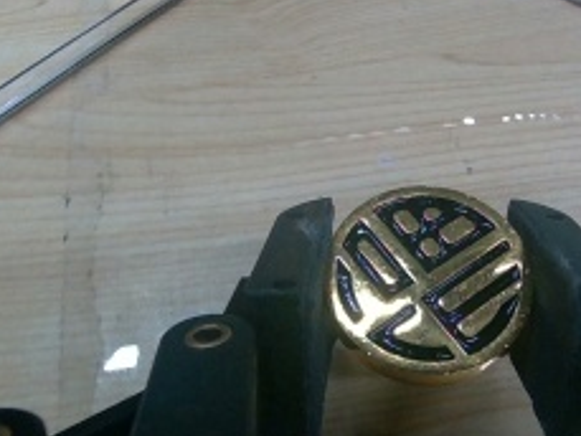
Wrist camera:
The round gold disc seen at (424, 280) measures 0.03 meters across.
